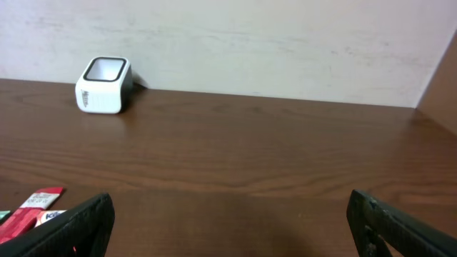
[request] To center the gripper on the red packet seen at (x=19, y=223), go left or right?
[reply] left
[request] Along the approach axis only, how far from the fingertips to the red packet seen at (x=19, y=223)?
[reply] 11 cm
